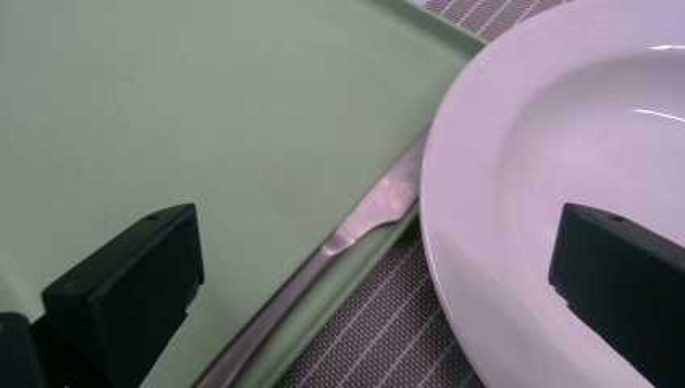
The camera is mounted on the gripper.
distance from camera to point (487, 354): 12 cm
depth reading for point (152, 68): 22 cm
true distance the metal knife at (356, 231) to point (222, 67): 13 cm
